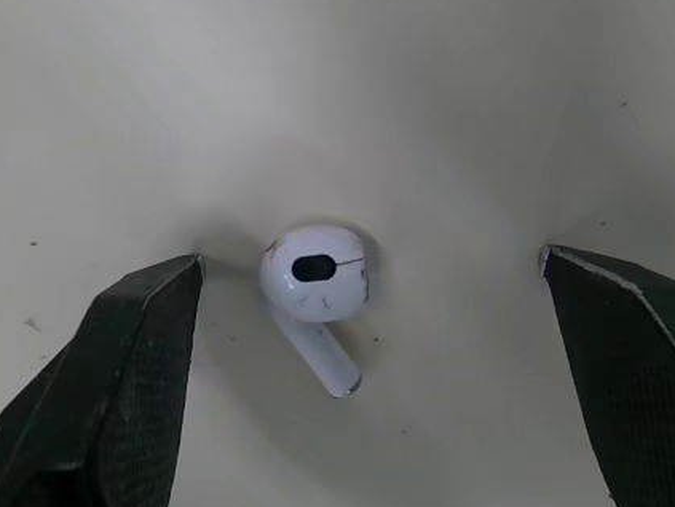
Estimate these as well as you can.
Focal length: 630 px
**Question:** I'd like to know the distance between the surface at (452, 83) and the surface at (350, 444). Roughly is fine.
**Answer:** They're about 7 cm apart.

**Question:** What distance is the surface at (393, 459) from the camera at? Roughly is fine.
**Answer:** About 12 cm from the camera.

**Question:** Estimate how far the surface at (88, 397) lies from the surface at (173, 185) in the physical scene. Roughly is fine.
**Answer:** Close to 4 cm.

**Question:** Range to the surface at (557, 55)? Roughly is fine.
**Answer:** 9 cm.

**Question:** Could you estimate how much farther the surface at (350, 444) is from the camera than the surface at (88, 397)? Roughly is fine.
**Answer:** The surface at (350, 444) sits 5 cm further back.

